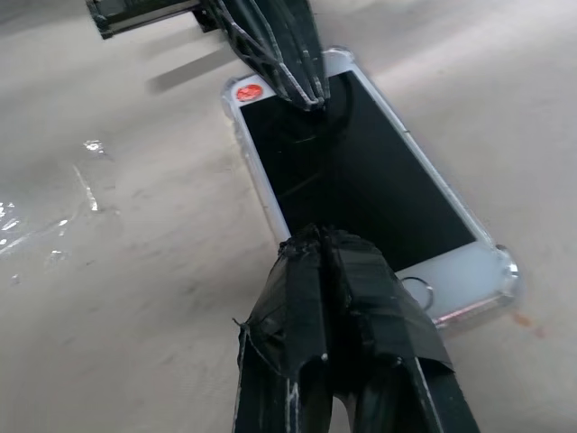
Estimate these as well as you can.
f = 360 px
point <219, 179> range from camera (centimeters): 12.5
viewer distance to point <445, 175> (centimeters): 11.0
point <42, 409>/point <405, 103> farther from lens: point <405, 103>
